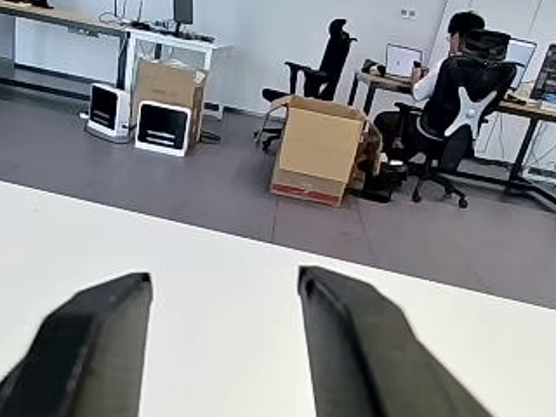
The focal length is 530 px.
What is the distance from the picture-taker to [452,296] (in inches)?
17.31

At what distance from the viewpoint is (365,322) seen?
7.3cm

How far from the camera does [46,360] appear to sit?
2.58 inches

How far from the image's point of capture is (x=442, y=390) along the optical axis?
0.066 meters

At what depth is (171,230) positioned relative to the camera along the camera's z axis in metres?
0.453

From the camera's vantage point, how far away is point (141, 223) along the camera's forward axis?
453 mm

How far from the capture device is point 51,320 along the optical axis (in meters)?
0.072

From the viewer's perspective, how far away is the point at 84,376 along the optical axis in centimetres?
6.4

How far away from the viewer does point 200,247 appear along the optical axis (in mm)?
432
